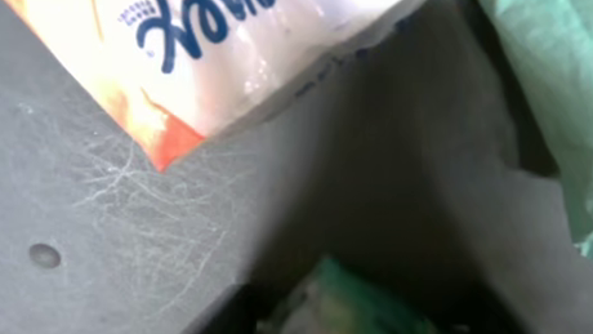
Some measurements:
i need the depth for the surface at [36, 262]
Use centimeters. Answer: About 9.9 centimeters from the camera.
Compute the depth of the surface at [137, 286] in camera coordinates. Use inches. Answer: 3.9 inches from the camera.
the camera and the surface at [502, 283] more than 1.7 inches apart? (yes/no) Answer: Yes.
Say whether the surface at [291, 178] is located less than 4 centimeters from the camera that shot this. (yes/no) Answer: No.
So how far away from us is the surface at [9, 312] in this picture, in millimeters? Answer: The camera is 108 millimeters from the surface at [9, 312].
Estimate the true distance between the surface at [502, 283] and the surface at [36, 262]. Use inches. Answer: Somewhere around 4.0 inches.
